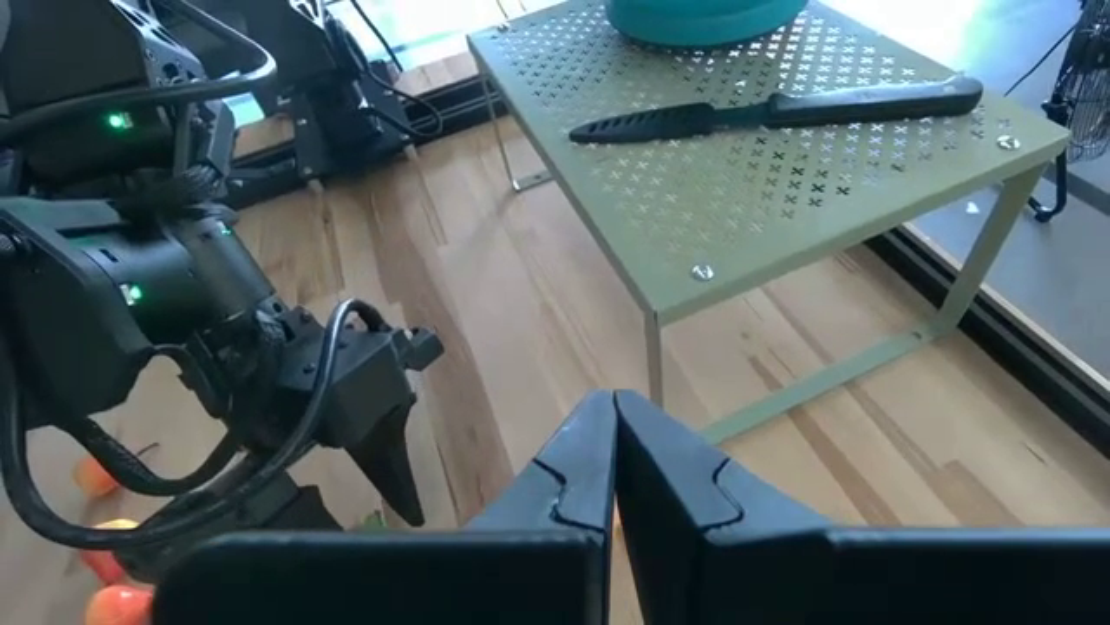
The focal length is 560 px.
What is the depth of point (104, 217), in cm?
21.9
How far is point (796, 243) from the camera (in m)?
0.26
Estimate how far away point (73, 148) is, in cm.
23.3
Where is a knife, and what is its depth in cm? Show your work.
Location: (885, 103)
Edge pixels: (569, 135), (981, 92)
Apparent span = √((981 - 569)² + (135 - 92)²) = 414 px
Actual span ≈ 21.7 cm
Depth = focal length · actual span / apparent span = 560 · 21.7 / 414 = 29.4 cm
